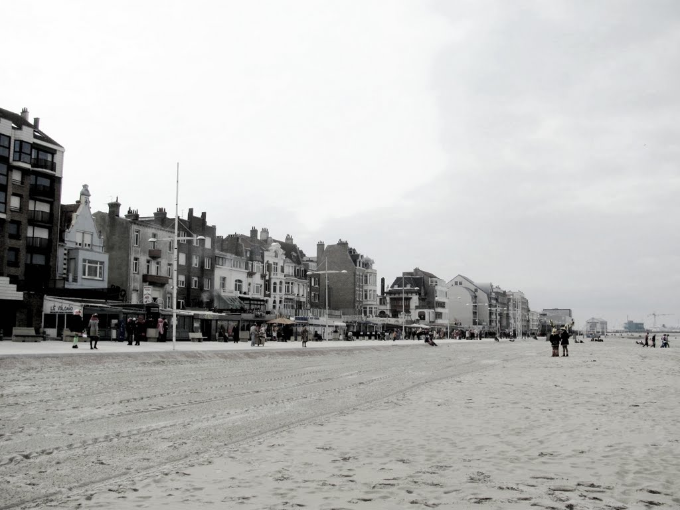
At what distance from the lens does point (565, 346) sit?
38.0 meters

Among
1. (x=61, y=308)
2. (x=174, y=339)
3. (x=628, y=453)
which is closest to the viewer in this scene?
(x=628, y=453)

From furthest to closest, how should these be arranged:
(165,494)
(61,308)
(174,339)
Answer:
1. (61,308)
2. (174,339)
3. (165,494)

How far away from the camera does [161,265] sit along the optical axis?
71250 mm

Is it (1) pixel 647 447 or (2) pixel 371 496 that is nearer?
(2) pixel 371 496

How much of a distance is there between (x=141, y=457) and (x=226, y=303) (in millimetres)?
72157

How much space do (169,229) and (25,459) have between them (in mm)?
67887

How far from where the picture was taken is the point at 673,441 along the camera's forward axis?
8.84 metres

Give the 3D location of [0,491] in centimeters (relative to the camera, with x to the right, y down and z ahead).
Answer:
(-321, 223, 594)

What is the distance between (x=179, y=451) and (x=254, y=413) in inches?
141

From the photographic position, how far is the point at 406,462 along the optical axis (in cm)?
740

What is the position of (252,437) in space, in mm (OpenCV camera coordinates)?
(-1245, 2589, 8883)

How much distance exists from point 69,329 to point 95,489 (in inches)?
1702

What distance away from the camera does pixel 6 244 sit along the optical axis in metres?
51.1

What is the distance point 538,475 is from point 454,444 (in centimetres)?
189

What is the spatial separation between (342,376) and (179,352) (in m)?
13.2

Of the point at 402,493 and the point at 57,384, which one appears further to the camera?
the point at 57,384

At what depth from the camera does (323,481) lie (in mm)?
6445

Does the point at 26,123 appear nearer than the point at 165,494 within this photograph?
No

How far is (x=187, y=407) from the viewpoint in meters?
12.1

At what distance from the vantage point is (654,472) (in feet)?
22.7

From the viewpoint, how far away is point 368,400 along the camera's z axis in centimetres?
1367

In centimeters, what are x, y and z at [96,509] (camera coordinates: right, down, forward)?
(-209, 218, 538)
